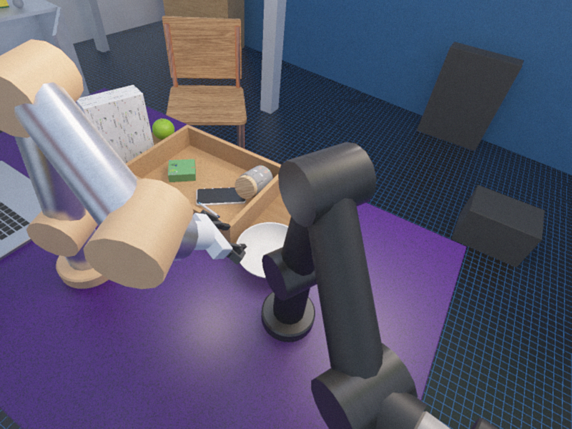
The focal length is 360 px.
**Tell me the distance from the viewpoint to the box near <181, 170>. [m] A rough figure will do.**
1.10m.

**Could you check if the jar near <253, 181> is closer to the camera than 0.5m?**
No.

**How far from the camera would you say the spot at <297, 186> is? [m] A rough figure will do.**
0.46m.

